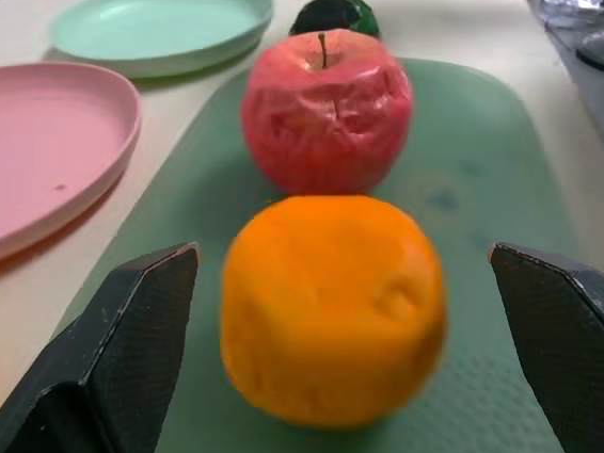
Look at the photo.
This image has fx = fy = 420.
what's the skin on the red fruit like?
Shiny and wrinkled
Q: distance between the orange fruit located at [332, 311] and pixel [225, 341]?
around 3.3 centimetres
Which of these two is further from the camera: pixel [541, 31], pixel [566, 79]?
pixel [541, 31]
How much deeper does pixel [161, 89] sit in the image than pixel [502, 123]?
around 6.2 centimetres
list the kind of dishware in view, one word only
Plates
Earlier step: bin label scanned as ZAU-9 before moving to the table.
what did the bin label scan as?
The bin label scanned as ZAU-9.
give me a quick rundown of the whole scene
An orange fruit and a red apple sit one behind the other on a green board, with a dark green object further back. A pink plate and a mint green plate are on the pale surface to the left. Dark gripper fingers show on both sides of the frame.
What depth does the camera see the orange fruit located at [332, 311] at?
around 10.2 centimetres
